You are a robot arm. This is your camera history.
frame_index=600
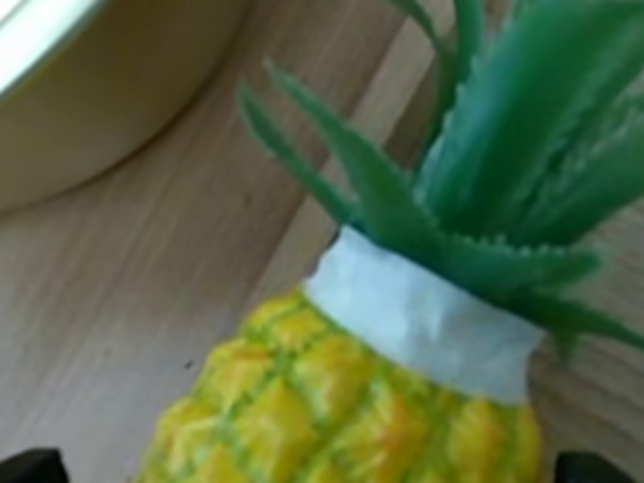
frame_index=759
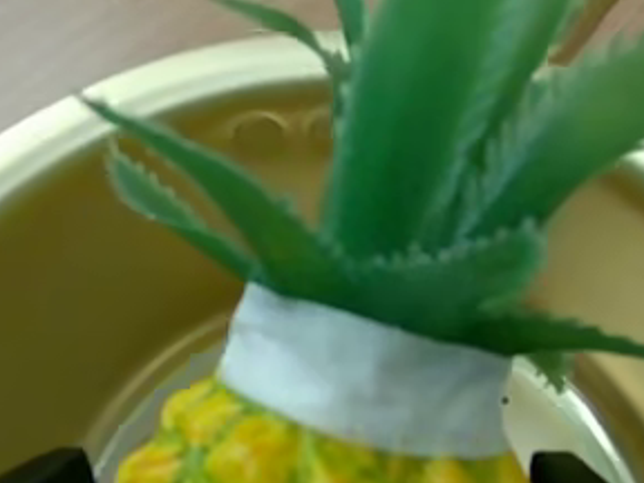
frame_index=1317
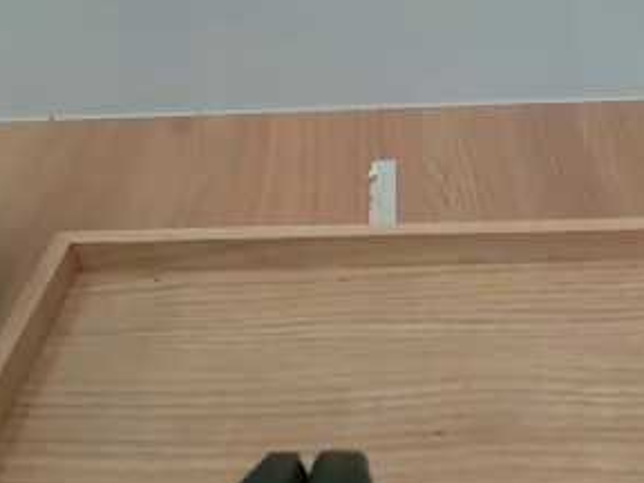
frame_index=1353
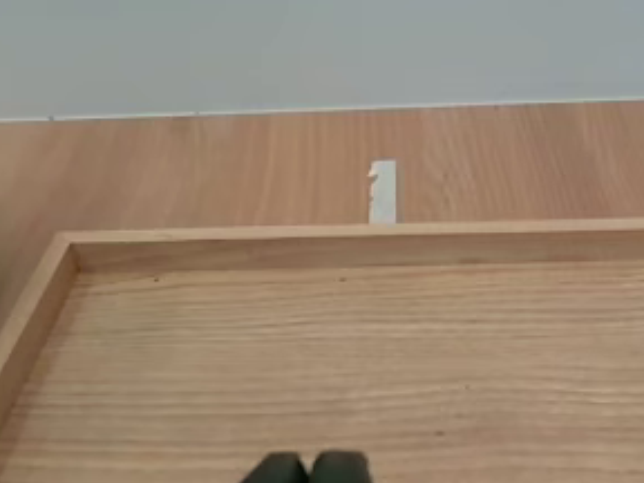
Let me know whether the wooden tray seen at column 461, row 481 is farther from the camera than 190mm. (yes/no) yes
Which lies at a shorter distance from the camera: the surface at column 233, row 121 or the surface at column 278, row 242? the surface at column 278, row 242
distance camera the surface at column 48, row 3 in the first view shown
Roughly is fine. 115mm
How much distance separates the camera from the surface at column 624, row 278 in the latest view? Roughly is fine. 322mm
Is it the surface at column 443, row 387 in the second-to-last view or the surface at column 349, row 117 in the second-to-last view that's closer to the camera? the surface at column 443, row 387 in the second-to-last view
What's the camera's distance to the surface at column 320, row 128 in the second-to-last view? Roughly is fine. 465mm
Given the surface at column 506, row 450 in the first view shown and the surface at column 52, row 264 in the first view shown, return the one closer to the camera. the surface at column 506, row 450 in the first view shown
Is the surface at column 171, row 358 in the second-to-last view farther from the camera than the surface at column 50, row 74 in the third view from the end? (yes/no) yes
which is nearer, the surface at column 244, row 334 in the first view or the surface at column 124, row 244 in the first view the surface at column 244, row 334 in the first view
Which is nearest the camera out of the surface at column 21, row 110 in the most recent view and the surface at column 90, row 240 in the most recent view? the surface at column 90, row 240 in the most recent view
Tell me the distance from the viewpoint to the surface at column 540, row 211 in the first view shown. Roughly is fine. 112mm
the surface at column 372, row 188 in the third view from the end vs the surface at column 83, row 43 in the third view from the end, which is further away the surface at column 83, row 43 in the third view from the end
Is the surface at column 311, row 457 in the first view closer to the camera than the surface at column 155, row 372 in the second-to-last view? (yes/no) yes
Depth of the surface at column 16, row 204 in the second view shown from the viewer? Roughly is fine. 148mm
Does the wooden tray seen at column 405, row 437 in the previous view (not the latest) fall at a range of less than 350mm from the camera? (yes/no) yes
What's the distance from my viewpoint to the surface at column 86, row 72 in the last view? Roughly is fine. 480mm
